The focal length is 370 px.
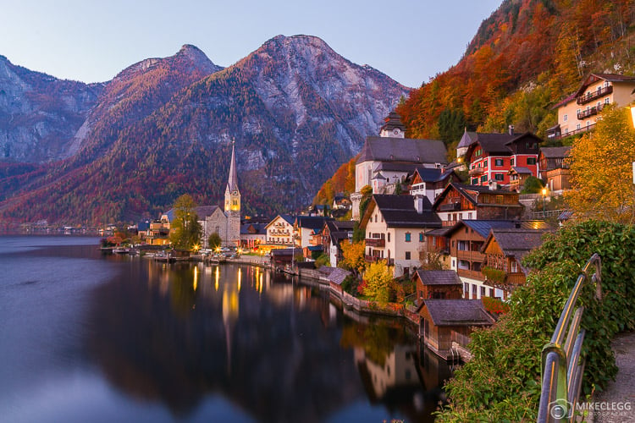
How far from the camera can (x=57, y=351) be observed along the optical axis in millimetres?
30016

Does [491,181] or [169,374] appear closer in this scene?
[169,374]

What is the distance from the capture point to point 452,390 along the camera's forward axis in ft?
28.5

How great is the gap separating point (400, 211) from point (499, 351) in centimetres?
3472

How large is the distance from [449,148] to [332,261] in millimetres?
36360

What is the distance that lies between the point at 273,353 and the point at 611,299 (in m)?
25.7

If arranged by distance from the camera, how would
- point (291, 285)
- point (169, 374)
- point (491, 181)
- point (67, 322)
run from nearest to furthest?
point (169, 374) < point (67, 322) < point (491, 181) < point (291, 285)

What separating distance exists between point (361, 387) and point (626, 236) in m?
19.0

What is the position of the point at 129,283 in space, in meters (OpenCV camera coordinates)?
(-30.19, 11.66, 59.84)

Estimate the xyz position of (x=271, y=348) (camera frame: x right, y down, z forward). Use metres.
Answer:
(-3.77, 11.25, 30.41)

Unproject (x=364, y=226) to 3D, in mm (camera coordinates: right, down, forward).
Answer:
(5989, 1888, 47375)

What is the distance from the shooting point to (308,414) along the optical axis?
798 inches

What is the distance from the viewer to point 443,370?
2366 centimetres

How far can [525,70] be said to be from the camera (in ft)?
238

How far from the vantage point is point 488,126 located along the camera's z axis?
6775cm

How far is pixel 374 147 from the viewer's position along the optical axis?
74.7 m

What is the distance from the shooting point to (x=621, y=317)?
7414mm

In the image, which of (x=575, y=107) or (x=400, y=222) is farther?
(x=575, y=107)

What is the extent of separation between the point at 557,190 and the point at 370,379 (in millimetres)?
28426

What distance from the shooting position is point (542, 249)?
862cm

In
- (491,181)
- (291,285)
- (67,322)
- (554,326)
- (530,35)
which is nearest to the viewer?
(554,326)

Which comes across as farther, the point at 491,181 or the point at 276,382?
the point at 491,181

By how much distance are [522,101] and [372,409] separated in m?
59.2
